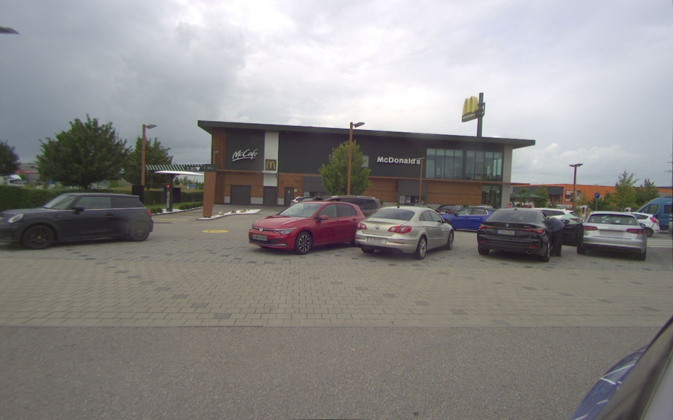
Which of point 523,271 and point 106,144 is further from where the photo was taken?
point 106,144

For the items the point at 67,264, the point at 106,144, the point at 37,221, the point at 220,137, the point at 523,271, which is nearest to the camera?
the point at 67,264

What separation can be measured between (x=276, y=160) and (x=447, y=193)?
71.4 ft

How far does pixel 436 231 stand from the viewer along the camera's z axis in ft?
33.0

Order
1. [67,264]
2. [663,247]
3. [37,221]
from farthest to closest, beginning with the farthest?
[663,247] > [37,221] > [67,264]

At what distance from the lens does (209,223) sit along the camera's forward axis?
1788 cm

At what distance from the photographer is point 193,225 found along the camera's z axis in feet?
53.9

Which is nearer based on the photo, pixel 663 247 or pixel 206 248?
pixel 206 248

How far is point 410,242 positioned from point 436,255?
145 centimetres

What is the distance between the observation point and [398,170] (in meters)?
43.3

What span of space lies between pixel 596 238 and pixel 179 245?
12690mm

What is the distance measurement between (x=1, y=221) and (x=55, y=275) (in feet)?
12.9

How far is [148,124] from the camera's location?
2330cm

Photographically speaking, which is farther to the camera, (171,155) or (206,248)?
(171,155)

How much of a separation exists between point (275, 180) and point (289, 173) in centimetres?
179

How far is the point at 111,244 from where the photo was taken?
991 cm

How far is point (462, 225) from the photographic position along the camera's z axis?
19.8 m

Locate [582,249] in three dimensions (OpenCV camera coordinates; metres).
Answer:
(8.26, 1.37, 11.47)

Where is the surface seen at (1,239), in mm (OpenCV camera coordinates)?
(-7969, 781, 8386)

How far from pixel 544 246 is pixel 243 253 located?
25.6 feet

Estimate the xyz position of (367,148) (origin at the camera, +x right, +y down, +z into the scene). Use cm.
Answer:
(433, -682, 4286)

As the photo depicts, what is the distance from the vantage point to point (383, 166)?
43.2 metres

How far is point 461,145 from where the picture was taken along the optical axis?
1731 inches
